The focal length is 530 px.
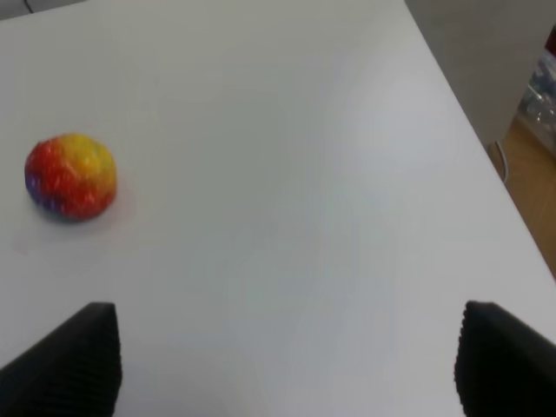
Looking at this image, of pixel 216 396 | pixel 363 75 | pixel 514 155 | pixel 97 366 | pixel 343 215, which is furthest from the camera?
pixel 514 155

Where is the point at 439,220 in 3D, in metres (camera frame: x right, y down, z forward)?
(0.120, 0.008, 0.401)

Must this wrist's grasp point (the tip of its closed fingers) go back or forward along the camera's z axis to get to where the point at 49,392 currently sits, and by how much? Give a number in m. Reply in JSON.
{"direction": "back", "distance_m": 0.036}

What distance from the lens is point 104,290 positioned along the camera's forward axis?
0.39 metres

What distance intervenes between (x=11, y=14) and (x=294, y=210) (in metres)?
0.41

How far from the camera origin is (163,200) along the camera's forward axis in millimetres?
427

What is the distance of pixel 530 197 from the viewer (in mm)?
1186

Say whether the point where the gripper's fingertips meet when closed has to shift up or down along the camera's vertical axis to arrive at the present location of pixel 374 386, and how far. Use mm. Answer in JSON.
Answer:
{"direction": "down", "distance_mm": 82}

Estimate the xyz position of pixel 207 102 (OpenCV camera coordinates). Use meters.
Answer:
(-0.066, -0.098, 0.484)

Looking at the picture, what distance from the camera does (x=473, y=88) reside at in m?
1.03

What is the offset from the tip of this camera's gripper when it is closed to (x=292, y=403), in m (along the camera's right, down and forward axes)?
(0.005, 0.092, 0.214)

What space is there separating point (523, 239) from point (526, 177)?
91.8cm

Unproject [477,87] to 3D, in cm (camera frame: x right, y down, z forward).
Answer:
(38.3, -23.7, 103.7)

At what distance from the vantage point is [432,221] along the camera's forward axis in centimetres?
40.0

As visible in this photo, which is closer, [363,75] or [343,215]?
[343,215]

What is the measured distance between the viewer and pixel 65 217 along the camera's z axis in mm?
423

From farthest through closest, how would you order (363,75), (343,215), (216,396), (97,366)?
(363,75) → (343,215) → (216,396) → (97,366)

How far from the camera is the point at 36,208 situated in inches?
16.90

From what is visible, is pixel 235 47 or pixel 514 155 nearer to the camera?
pixel 235 47

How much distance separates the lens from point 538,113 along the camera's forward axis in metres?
1.25

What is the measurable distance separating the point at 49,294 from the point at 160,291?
0.08 m

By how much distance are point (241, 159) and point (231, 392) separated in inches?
7.50

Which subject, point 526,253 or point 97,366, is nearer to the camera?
point 97,366

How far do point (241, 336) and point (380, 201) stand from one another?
0.491 feet

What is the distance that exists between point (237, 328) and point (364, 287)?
0.09 meters

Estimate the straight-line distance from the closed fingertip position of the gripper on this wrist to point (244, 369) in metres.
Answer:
0.24

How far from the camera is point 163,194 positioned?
43.1cm
